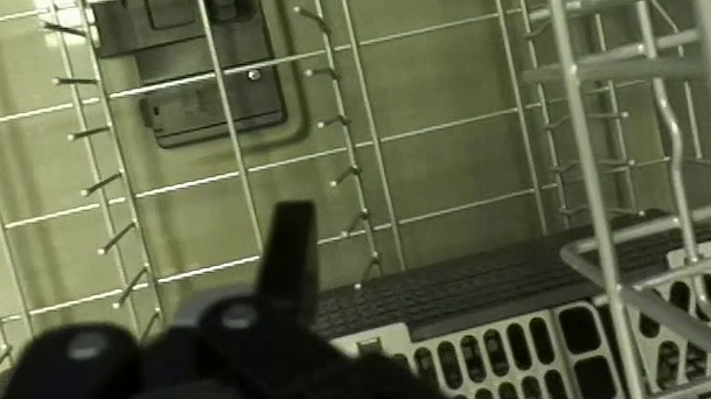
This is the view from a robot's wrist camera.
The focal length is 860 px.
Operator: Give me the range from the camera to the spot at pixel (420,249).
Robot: I'd estimate 0.628 meters.
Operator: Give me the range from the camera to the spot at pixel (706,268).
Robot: I'd estimate 0.458 meters.
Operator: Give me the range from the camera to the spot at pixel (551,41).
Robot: I'd estimate 0.617 meters.
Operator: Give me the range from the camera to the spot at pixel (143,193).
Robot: I'd estimate 0.606 meters.
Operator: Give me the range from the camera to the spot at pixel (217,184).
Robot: I'd estimate 0.613 meters.
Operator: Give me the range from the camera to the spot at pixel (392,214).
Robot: I'd estimate 0.617 meters.
